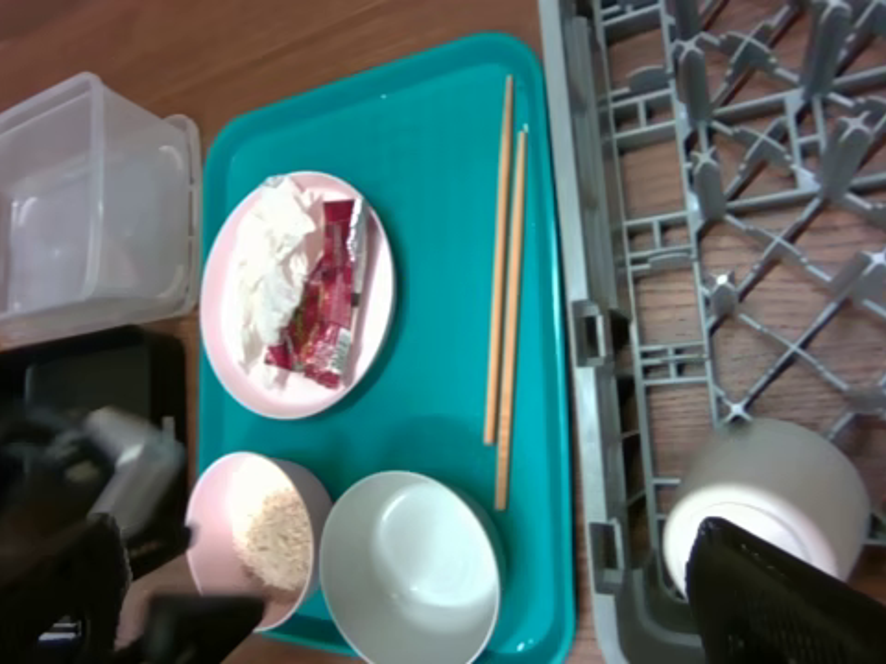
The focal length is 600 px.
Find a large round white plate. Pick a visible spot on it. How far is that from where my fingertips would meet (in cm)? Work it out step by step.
Where the fingertips would meet: at (403, 549), depth ≈ 9.5 cm
Large round white plate: at (253, 377), depth ≈ 47.3 cm
Forward = object depth − fingertip depth = 47.3 − 9.5 = 37.8 cm
Right of the fingertips ≈ -11.9 cm
Down from the fingertips ≈ 0.3 cm
Straight-line distance = √(forward² + right² + down²) = √(37.8² + (-11.9)² + 0.3²) = 39.6 cm
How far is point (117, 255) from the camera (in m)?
0.460
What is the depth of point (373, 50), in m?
0.457
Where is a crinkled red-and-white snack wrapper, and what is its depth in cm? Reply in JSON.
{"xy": [322, 294], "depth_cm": 42.2}
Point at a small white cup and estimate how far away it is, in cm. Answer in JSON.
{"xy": [765, 502], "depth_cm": 20.5}
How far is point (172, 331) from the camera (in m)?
0.537
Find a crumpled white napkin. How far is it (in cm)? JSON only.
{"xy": [263, 259], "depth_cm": 44.9}
